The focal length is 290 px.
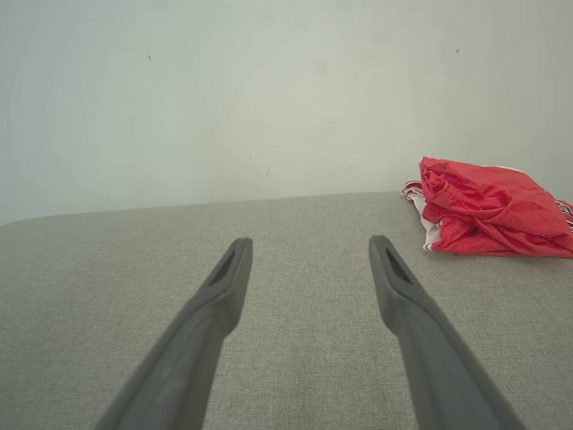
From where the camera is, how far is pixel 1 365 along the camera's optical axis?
0.275 m

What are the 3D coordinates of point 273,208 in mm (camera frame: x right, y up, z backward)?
(-21, 10, -475)

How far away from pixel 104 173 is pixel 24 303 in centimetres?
45.2

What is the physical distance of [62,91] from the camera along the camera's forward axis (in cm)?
66.4

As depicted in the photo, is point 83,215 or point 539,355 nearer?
point 539,355

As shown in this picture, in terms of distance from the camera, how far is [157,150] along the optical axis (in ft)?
2.255

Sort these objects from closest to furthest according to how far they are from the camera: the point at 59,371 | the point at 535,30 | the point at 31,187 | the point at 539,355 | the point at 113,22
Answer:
the point at 539,355
the point at 59,371
the point at 535,30
the point at 113,22
the point at 31,187

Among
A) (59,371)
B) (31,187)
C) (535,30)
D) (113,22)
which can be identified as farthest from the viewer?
(31,187)

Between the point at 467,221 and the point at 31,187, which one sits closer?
the point at 467,221

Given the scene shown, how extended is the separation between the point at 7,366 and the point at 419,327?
370 millimetres

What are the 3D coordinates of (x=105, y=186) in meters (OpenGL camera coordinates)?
(-0.428, 0.066, -0.747)

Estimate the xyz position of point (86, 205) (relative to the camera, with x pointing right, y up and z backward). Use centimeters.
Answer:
(-49.2, 2.1, -77.6)

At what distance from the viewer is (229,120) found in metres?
0.635

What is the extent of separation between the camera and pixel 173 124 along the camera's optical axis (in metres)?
0.656

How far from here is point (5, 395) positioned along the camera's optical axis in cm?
24.9

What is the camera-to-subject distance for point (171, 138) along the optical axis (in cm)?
67.0

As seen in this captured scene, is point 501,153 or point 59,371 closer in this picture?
point 59,371

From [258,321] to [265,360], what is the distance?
0.041 meters

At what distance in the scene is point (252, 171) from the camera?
26.47 inches

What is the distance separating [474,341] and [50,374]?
1.187 feet

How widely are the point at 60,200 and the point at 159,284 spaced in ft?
2.048

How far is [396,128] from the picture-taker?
0.586 m

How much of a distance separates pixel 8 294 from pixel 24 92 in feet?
1.717
